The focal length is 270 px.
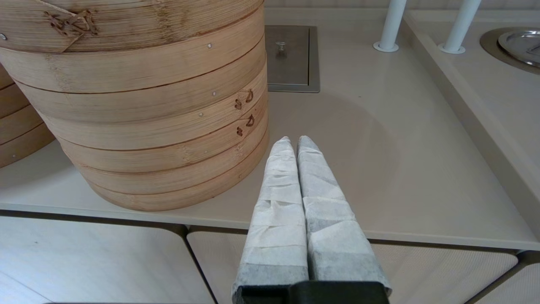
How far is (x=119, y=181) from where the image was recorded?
25.5 cm

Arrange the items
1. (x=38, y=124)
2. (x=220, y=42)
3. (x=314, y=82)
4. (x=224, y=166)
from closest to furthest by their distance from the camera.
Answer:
(x=220, y=42) → (x=224, y=166) → (x=38, y=124) → (x=314, y=82)

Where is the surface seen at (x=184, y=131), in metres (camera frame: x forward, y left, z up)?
(0.237, 0.076, 0.018)

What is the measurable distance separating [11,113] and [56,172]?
3.81 inches

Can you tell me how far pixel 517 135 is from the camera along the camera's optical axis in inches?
14.11

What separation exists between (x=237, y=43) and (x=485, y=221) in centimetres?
30.6

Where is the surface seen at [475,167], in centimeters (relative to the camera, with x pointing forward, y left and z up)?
(33.4, -25.3, -1.8)

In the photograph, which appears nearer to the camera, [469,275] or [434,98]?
[469,275]

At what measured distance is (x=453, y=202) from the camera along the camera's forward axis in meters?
0.301

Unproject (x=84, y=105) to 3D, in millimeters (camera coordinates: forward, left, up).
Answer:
(197, 137, 35)

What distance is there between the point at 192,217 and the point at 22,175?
23.6 centimetres

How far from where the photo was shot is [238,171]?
0.308 metres

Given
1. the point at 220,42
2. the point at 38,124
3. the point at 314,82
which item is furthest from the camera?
the point at 314,82

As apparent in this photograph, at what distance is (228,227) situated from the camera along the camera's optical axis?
29.0 cm

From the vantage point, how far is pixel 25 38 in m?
0.167

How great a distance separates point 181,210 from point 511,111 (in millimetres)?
475

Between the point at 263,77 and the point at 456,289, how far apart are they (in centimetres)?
34.8

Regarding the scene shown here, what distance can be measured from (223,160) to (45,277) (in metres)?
0.407

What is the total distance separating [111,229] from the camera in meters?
0.304

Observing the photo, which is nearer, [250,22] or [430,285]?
[250,22]

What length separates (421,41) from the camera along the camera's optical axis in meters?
0.509

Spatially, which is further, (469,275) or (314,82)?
(314,82)

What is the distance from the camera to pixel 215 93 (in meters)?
0.231
